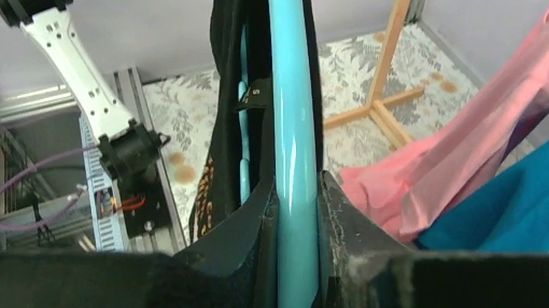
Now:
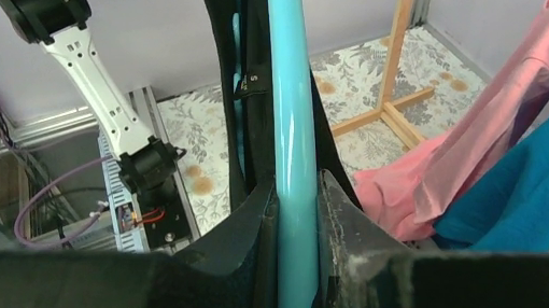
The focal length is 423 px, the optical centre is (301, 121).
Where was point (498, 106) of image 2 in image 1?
[495, 123]
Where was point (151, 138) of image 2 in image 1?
[131, 121]
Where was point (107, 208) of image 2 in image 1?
[85, 191]
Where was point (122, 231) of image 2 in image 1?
[100, 216]
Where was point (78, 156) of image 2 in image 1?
[57, 135]
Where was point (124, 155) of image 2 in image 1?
[103, 137]
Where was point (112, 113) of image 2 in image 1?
[91, 94]
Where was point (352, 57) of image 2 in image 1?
[344, 51]
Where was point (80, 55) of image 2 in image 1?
[59, 36]
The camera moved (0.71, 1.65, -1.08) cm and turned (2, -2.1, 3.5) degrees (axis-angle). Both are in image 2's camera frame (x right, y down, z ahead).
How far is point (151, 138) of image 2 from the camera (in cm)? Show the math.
Match in image 1: (131, 121)
Lens distortion: small
Without the rotation = (131, 121) rotated by (-2, 2.1, -3.5) degrees = (149, 145)
Disparity in y = 145 - 138 = 7 px, too small to triangulate
Estimated depth ≈ 64.0 cm
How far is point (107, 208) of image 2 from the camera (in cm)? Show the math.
Match in image 1: (85, 191)
Lens distortion: small
Without the rotation = (85, 191) rotated by (-2, 2.1, -3.5) degrees = (108, 217)
Disparity in y = 217 - 208 = 9 px, too small to triangulate
Estimated depth ≈ 74.7 cm
